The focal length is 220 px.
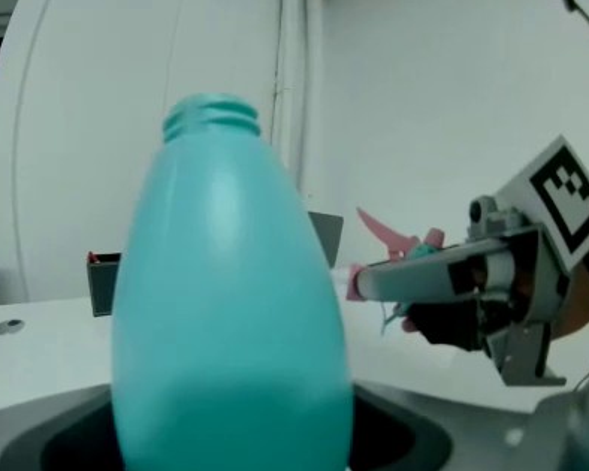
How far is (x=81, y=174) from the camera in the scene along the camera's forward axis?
0.474 meters

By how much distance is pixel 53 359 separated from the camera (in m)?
0.176

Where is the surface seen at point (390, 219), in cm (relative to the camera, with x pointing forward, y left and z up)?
(103.3, -43.0, 7.8)

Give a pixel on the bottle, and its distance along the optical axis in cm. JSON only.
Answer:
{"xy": [232, 368], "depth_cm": 4.9}

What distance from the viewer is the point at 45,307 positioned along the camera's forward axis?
0.908 feet

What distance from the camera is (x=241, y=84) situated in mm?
882

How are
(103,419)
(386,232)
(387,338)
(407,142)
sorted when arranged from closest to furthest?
(103,419)
(386,232)
(387,338)
(407,142)

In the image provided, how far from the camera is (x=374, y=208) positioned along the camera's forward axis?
3.504ft

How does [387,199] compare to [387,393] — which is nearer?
[387,393]

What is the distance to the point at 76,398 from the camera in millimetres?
40

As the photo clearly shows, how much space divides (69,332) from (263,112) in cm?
108.4

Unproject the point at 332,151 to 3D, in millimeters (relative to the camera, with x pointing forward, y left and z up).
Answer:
(1151, -198, 416)

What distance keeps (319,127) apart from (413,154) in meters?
0.473

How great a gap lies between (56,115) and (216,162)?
77.6 centimetres

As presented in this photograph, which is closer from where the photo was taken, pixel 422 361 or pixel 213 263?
pixel 213 263

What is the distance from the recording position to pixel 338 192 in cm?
114.9

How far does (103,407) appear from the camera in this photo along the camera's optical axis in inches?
1.74

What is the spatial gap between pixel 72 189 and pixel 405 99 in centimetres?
132.8
